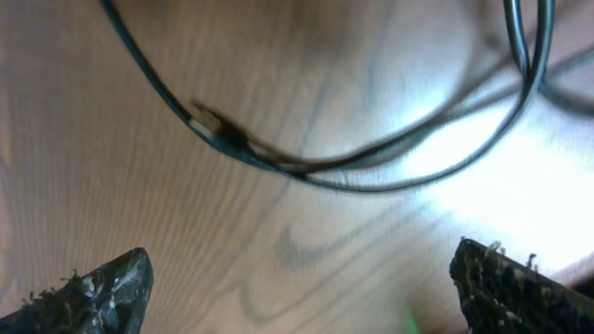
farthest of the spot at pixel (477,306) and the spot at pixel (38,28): the spot at pixel (38,28)
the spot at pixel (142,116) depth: 16.9 centimetres
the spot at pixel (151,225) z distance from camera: 21.8 centimetres
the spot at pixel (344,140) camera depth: 16.6 centimetres
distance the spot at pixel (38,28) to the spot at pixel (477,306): 21.6 centimetres
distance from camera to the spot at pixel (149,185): 19.7 centimetres
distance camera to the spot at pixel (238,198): 19.6 centimetres
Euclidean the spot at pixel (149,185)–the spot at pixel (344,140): 12.9 centimetres
